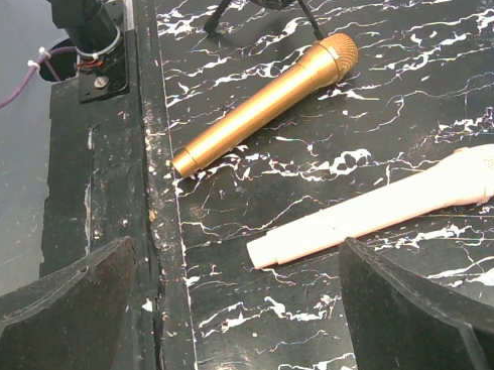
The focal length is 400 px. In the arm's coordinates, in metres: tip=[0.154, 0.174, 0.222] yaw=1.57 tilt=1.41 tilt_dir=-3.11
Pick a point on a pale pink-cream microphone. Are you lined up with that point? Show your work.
Pale pink-cream microphone: at (478, 171)
Where the gripper would land if it went straight down: (283, 348)
Error right in the image: about 0.170 m
Error up in the image: about 0.122 m
Image right, in the arm's axes = (cos(yaw), sin(yaw)) = (cos(1.57), sin(1.57)) = (0.001, 1.000)
Image up, in the arm's axes = (-sin(yaw), cos(yaw)) = (-1.000, 0.001)
Move = error right * image right + error up * image up = 0.170 * (0.001, 1.000) + 0.122 * (-1.000, 0.001) = (-0.122, 0.170) m
New position = tip + move = (0.154, 0.174) + (-0.122, 0.170) = (0.032, 0.344) m
Distance to move = sqrt((-0.122)^2 + 0.170^2) = 0.209 m
Lined up (within 0.02 m)? 0.209 >= 0.02, so no
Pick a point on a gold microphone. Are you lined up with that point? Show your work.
Gold microphone: at (333, 55)
Where the gripper would land if it went straight down: (283, 348)
Error right in the image: about 0.072 m
Error up in the image: about 0.278 m
Image right, in the arm's axes = (cos(yaw), sin(yaw)) = (cos(1.57), sin(1.57)) = (0.001, 1.000)
Image up, in the arm's axes = (-sin(yaw), cos(yaw)) = (-1.000, 0.001)
Move = error right * image right + error up * image up = 0.072 * (0.001, 1.000) + 0.278 * (-1.000, 0.001) = (-0.278, 0.072) m
New position = tip + move = (0.154, 0.174) + (-0.278, 0.072) = (-0.124, 0.246) m
Distance to move = sqrt((-0.278)^2 + 0.072^2) = 0.287 m
Lined up (within 0.02 m)? 0.287 >= 0.02, so no
